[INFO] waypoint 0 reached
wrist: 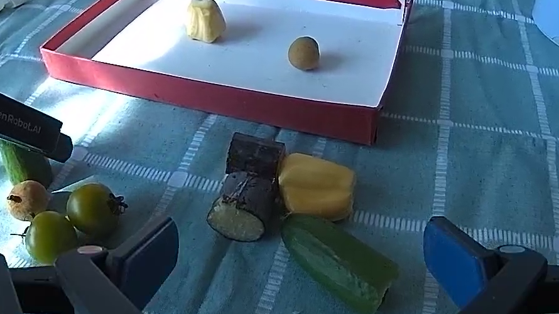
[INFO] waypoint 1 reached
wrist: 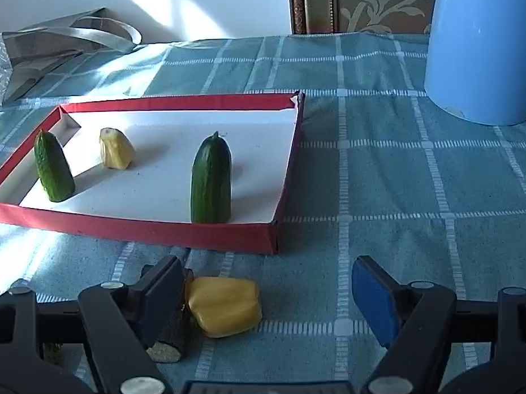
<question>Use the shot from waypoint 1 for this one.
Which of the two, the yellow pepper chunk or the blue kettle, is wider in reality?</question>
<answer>blue kettle</answer>
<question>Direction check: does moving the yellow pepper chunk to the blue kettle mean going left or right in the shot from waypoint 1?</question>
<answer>right</answer>
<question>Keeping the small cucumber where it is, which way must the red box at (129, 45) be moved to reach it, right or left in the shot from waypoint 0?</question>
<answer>right</answer>
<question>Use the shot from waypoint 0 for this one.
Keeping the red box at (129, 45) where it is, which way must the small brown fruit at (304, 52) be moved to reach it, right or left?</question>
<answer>left</answer>
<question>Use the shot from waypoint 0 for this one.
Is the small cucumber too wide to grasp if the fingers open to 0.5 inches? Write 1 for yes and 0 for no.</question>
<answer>1</answer>
